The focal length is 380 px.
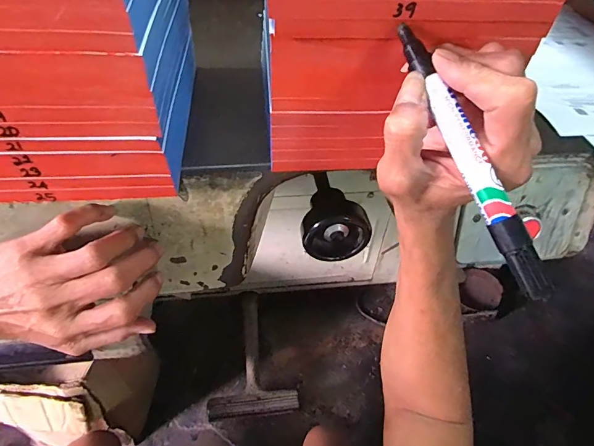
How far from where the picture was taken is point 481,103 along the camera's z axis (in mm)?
190

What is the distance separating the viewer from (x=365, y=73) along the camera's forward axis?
0.242m

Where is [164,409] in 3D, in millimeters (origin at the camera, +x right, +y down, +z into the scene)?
(-343, 482, 987)

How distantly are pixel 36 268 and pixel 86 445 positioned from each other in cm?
66.4

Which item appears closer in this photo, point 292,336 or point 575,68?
point 575,68

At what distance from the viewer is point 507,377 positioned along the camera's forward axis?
1.111m

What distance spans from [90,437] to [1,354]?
1.508ft

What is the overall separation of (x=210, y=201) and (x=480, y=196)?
0.200m

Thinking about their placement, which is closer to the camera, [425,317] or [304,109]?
[304,109]

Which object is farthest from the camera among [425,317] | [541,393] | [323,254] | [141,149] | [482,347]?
[482,347]

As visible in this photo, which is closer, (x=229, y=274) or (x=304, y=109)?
(x=304, y=109)

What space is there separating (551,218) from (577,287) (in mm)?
1217

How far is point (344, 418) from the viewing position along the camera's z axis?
997 mm

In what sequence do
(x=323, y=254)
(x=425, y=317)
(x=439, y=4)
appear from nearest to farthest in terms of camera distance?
1. (x=439, y=4)
2. (x=425, y=317)
3. (x=323, y=254)

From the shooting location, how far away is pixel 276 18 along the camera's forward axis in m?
0.207

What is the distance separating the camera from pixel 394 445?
35.5 centimetres

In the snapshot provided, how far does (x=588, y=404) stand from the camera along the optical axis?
3.711 feet

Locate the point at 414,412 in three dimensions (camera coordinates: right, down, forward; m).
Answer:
(0.112, 0.181, 0.364)

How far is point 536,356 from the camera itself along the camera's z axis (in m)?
1.133

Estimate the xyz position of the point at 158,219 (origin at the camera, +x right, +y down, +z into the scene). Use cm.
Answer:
(-11.3, -0.3, 31.1)

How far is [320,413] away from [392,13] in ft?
3.329

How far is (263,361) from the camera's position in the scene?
1090 millimetres

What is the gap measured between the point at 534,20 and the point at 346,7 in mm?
112
